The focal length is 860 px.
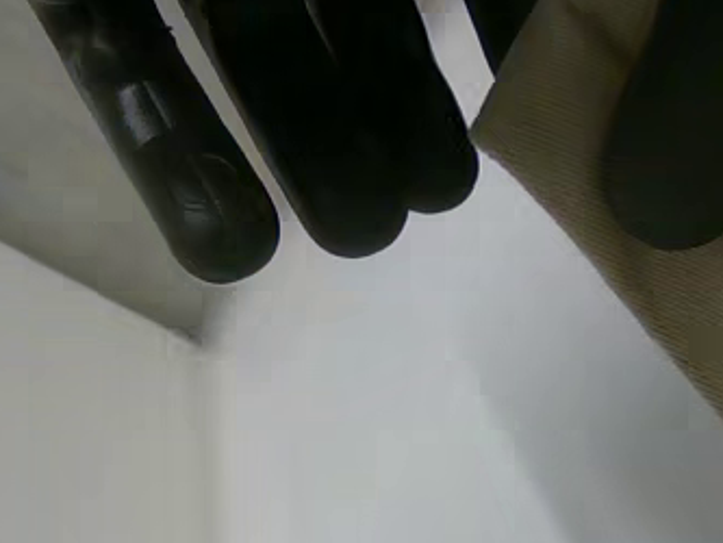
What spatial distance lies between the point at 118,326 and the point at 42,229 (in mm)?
84

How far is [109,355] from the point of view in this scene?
564 millimetres

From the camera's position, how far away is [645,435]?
239 millimetres

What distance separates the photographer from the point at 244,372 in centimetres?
55.1

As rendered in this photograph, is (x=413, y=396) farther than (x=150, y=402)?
No

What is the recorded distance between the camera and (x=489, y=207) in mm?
391

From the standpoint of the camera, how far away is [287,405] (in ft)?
1.54

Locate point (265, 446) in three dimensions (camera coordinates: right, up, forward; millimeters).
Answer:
(-51, -95, 469)

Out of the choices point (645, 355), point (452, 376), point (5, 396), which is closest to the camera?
point (645, 355)

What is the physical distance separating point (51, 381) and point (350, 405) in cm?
20.2

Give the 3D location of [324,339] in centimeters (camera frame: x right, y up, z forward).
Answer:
(-1.9, -3.7, 46.9)

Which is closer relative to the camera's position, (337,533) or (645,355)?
(645,355)

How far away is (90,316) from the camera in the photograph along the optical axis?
0.58m

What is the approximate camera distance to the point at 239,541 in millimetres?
440

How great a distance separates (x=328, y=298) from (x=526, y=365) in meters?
0.21

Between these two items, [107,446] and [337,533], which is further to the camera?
[107,446]

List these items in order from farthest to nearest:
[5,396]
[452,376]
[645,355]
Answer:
[5,396], [452,376], [645,355]

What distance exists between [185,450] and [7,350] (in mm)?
117

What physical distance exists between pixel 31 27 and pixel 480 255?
1.105 feet

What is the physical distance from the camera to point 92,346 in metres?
0.56

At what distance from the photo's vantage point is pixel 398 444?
353mm

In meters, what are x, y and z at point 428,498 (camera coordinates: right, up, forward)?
(0.025, -0.084, 0.316)

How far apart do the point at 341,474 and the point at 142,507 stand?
14.7 cm
